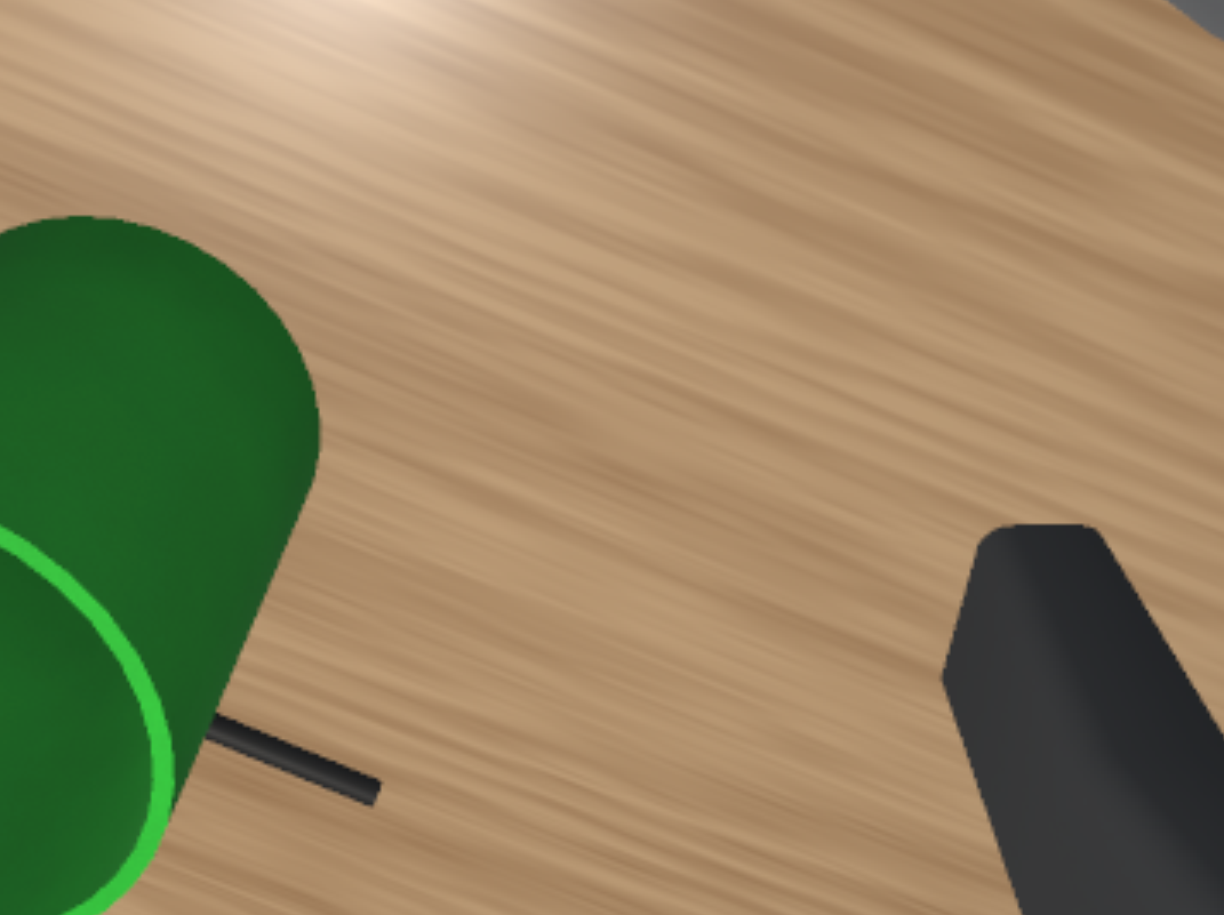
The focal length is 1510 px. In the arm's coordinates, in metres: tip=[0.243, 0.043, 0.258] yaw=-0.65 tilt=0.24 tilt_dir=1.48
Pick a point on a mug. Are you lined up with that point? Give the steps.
Mug: pixel (15, 433)
Going straight down, the gripper lands at: (577, 79)
Gap right in the image ≈ -0.074 m
Gap up in the image ≈ -0.033 m
Image right, in the arm's axes = (cos(yaw), sin(yaw)) = (cos(-0.65), sin(-0.65)) = (0.796, -0.605)
Image up, in the arm's axes = (-sin(yaw), cos(yaw)) = (0.605, 0.796)
Move = gap right * image right + gap up * image up = -0.074 * (0.796, -0.605) + (-0.033) * (0.605, 0.796) = (-0.079, 0.019) m
New position = tip + move = (0.243, 0.043) + (-0.079, 0.019) = (0.164, 0.062) m
Distance to move = sqrt((-0.079)^2 + 0.019^2) = 0.081 m
Lined up (within 0.02 m)? 0.081 >= 0.02, so no
